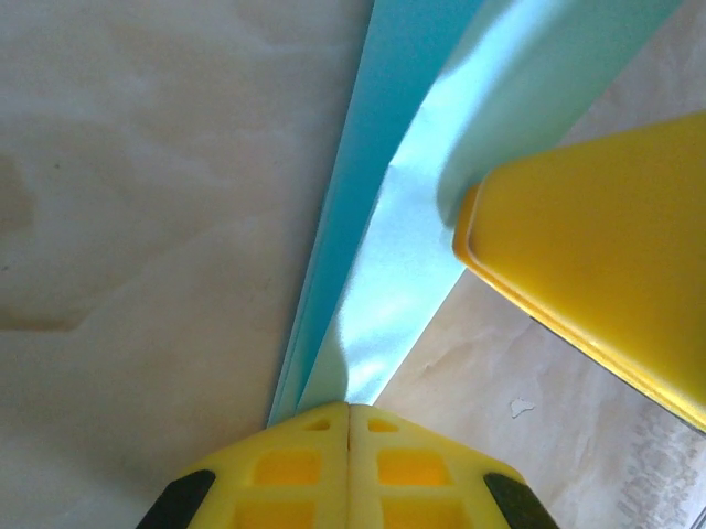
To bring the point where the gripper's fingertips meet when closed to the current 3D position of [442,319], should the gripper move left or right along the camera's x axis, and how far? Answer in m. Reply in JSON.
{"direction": "right", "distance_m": 0.025}

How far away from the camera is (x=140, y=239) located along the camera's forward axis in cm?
6.5

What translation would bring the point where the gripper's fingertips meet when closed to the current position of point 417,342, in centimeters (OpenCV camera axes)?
(1.7, -1.6, 1.5)

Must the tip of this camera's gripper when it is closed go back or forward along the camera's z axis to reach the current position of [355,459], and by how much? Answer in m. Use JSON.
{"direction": "back", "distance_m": 0.026}

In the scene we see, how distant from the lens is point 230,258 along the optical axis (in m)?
0.075

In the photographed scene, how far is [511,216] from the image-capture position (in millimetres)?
60

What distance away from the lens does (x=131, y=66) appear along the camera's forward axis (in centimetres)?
6.0

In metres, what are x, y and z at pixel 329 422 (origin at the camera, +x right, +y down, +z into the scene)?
(-0.003, 0.029, 0.081)

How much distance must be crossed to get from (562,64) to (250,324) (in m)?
0.089

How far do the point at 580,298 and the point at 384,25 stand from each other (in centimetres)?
6.0

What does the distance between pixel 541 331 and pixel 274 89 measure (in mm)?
119

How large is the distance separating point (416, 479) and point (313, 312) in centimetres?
3.5

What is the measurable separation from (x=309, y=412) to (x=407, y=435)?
2.0cm

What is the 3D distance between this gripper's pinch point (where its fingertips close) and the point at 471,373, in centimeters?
4.8

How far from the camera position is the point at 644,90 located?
0.541 feet

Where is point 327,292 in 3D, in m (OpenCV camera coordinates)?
(-0.004, 0.005, 0.084)

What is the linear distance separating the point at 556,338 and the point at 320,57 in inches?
5.05

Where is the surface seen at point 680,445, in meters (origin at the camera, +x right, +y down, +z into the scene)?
(0.236, 0.126, 0.303)

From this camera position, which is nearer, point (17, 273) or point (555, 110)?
point (17, 273)

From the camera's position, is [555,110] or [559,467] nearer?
[555,110]

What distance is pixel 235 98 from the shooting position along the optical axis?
0.230 feet

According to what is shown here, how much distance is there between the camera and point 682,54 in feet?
0.594

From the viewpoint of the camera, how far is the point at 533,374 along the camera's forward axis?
15.0cm

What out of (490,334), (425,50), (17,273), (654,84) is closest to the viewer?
(17,273)

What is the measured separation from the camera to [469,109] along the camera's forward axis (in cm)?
8.3

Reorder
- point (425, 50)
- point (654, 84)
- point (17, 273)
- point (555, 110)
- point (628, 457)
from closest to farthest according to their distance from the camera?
1. point (17, 273)
2. point (425, 50)
3. point (555, 110)
4. point (654, 84)
5. point (628, 457)

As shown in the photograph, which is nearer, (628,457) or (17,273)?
(17,273)
